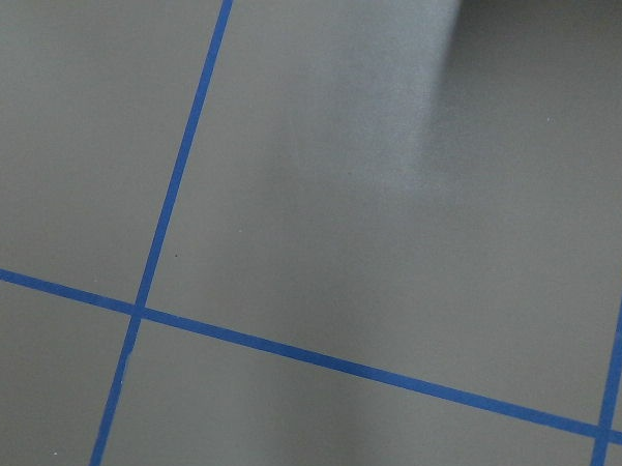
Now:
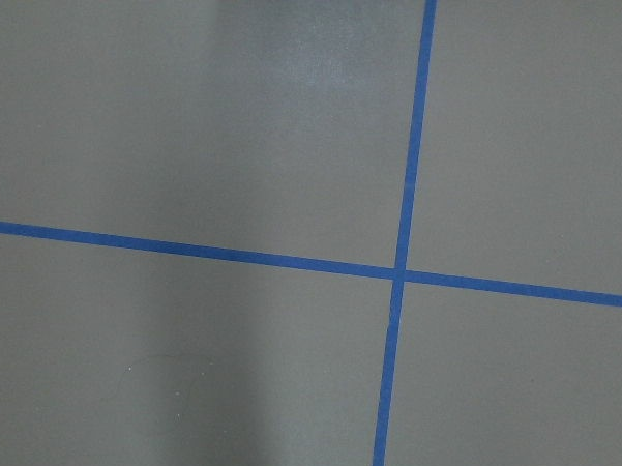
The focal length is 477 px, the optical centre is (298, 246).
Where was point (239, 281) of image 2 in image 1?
[424, 415]
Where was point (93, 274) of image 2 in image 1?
[275, 386]
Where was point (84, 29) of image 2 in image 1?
[294, 143]
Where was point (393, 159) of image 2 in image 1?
[604, 306]
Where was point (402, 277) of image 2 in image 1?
[606, 436]
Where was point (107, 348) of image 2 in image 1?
[280, 465]
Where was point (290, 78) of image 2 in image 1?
[496, 208]
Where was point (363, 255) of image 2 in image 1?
[563, 406]
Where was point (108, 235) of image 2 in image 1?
[294, 348]
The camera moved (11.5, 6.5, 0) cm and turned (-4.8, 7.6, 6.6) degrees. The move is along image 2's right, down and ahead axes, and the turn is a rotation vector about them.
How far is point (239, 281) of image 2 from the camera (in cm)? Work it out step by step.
Same point in image 1: (424, 415)
Lens distortion: small
Corrected for the turn = (424, 415) rotated by (4.8, -7.6, -6.6) degrees = (371, 356)
Shift in x = 371 - 239 = 132 px
Pixels from centre = 371 - 298 = 73 px
Depth = (focal length * move right - pixels from centre * move ahead) / shift = (477 * 11.5 - 73 * 0) / 132 = (5485.5 - 0) / 132 = 5485.5 / 132 = 41.6 cm
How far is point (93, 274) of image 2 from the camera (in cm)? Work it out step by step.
Same point in image 1: (275, 386)
Lens distortion: small
Corrected for the turn = (275, 386) rotated by (4.8, -7.6, -6.6) degrees = (226, 350)
Shift in x = 226 - 93 = 133 px
Pixels from centre = 226 - 298 = -72 px
Depth = (focal length * move right - pixels from centre * move ahead) / shift = (477 * 11.5 - (-72) * 0) / 133 = (5485.5 - 0) / 133 = 5485.5 / 133 = 41.2 cm
